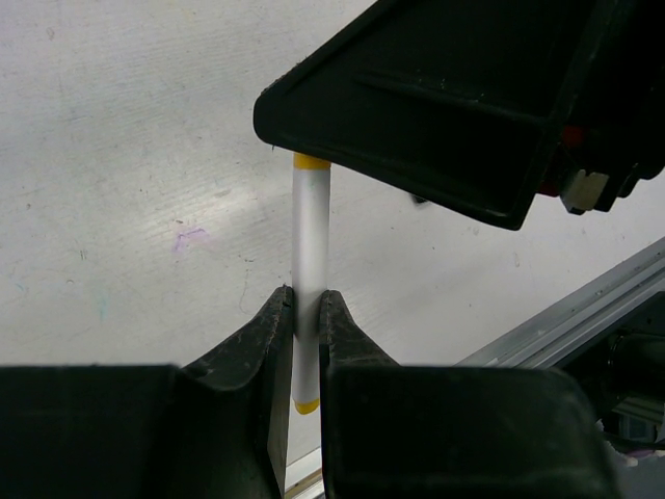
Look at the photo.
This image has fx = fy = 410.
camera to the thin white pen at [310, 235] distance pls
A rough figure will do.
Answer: 13 cm
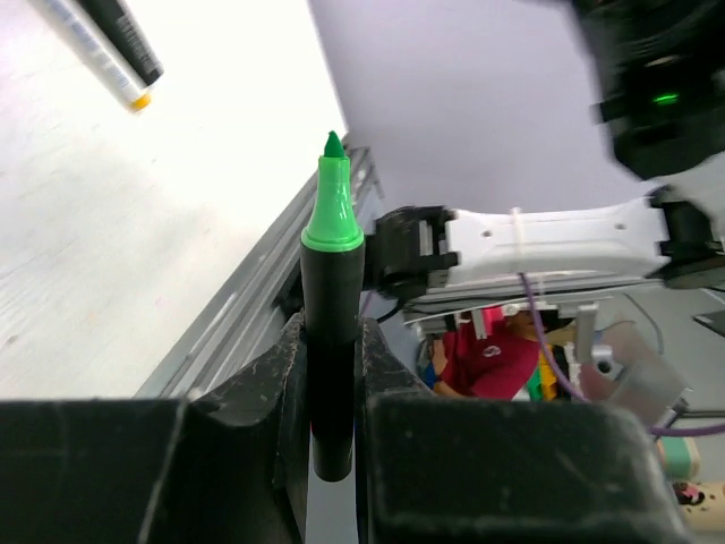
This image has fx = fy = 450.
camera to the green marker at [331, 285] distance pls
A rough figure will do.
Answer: 11 cm
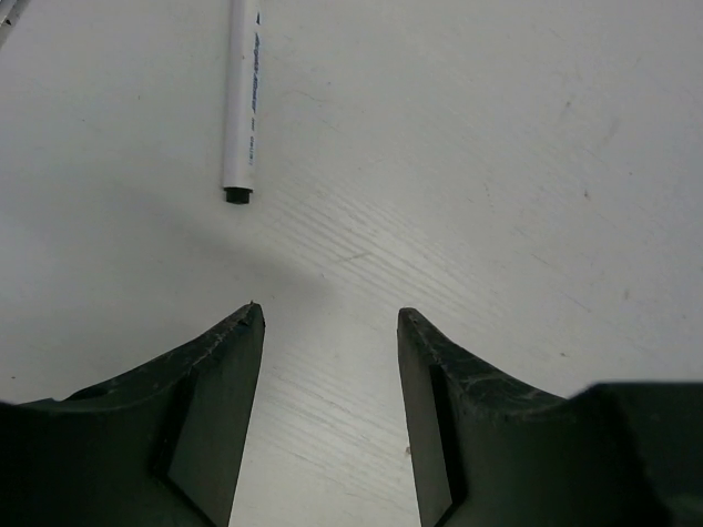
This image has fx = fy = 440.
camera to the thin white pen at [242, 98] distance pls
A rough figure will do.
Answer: 19 cm
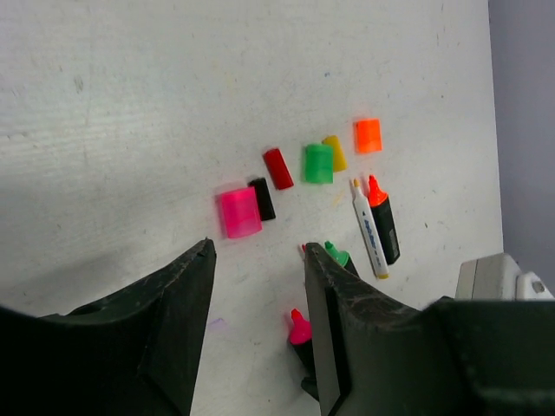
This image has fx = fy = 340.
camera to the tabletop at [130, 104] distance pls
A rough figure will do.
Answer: 19 cm
